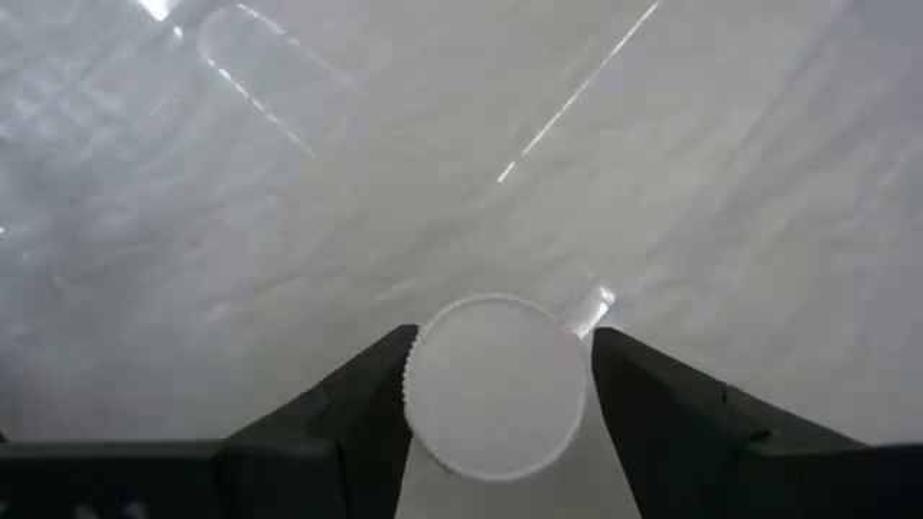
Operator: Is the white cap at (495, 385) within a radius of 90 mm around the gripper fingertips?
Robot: Yes.
